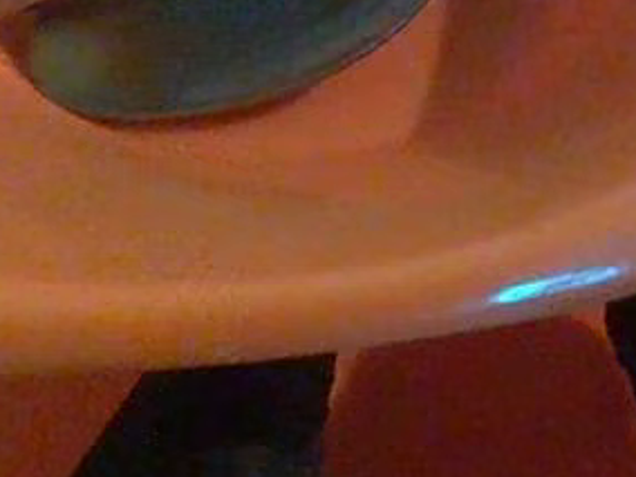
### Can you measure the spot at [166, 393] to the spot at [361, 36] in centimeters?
approximately 5.9 cm

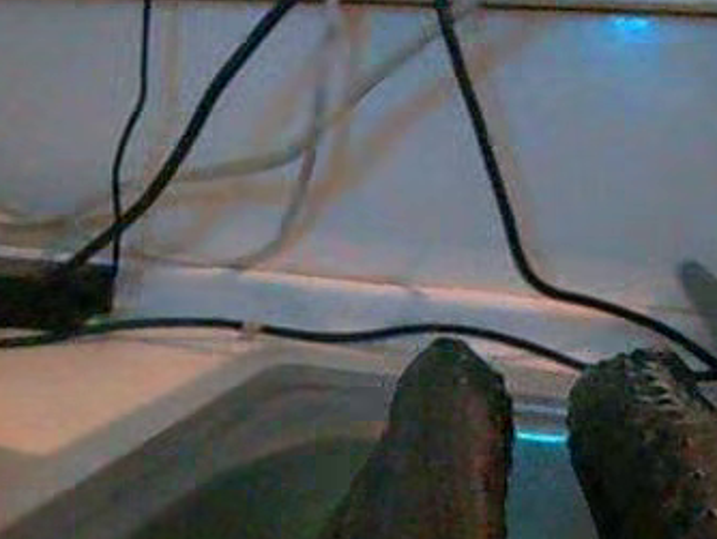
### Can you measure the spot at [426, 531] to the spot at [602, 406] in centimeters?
approximately 3.0 cm

